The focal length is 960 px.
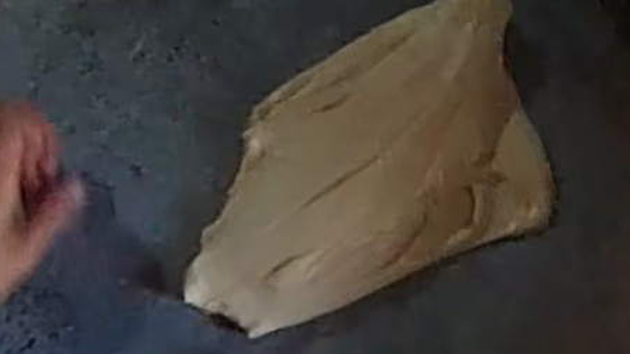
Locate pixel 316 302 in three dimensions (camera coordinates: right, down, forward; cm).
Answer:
(0.1, 7.2, 56.2)

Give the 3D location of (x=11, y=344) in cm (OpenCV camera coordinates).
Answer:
(-17.8, 9.8, 57.7)

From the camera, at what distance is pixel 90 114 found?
0.617 metres

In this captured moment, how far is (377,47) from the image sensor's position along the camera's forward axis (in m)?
0.597

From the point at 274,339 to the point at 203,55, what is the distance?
192 millimetres

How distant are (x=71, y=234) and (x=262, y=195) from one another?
118 mm

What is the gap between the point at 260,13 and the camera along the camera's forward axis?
63.9 cm

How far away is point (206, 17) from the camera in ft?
2.112

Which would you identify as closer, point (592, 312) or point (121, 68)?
point (592, 312)

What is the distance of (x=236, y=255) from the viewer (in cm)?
56.4

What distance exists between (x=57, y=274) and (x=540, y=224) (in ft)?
0.957

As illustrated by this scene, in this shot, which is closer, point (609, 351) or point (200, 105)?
point (609, 351)

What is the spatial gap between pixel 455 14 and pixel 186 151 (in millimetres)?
188

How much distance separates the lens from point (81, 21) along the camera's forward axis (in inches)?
25.48

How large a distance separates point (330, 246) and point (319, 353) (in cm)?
6.2

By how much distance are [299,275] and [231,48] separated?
16.5 cm

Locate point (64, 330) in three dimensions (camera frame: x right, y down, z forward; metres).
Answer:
(-0.148, 0.090, 0.578)

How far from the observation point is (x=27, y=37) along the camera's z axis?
2.108 feet

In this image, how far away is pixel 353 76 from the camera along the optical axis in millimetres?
592

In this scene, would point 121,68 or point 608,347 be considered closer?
point 608,347

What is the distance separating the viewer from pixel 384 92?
0.585 metres
